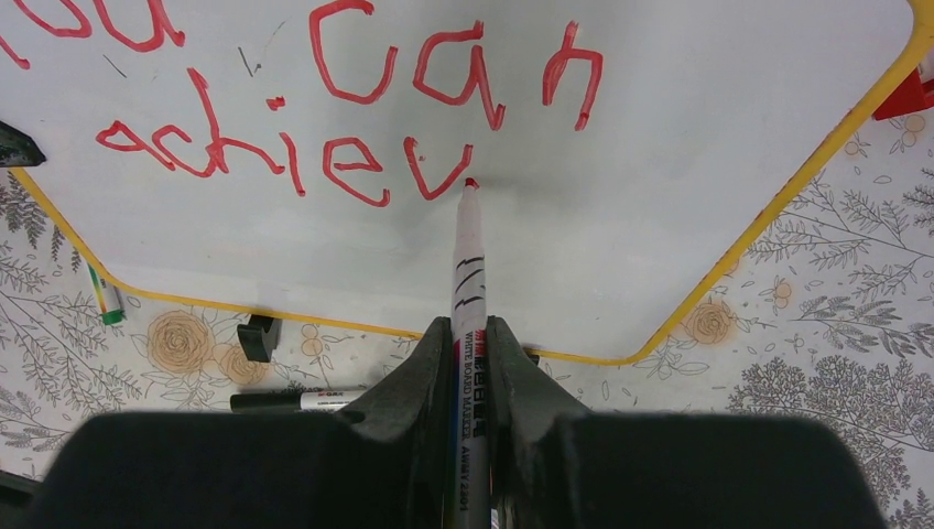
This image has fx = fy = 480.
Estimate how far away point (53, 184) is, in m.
0.20
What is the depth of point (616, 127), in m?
0.15
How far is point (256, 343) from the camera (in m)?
0.26
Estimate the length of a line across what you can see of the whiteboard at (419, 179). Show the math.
Actual span ≈ 29.3 cm
Opposite edges: (31, 179), (788, 179)
Apparent span = 788 − 31 = 757 px
